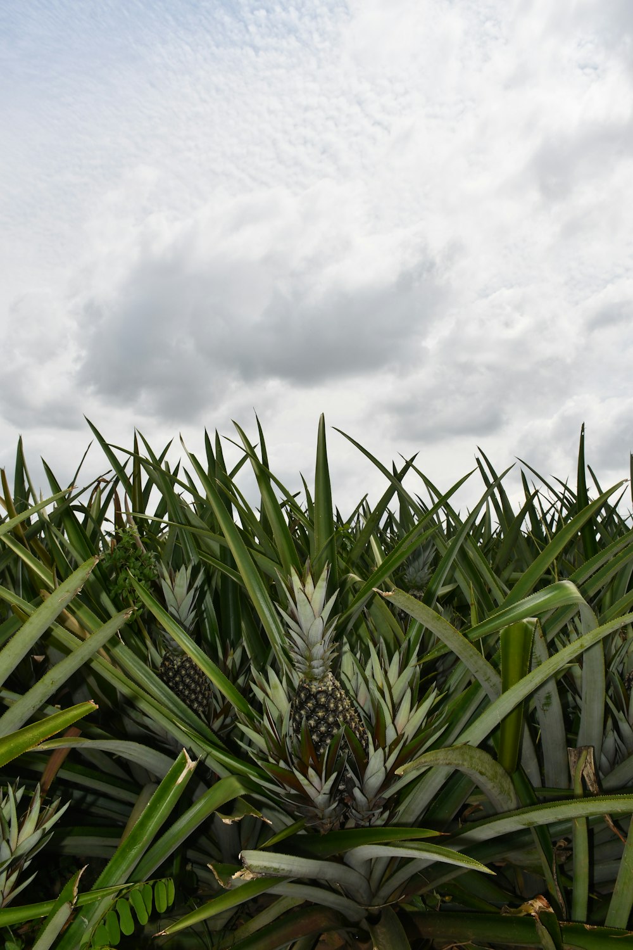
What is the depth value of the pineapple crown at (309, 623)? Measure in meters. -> 1.212 meters
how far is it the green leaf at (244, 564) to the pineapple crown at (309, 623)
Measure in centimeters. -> 25.3 centimeters
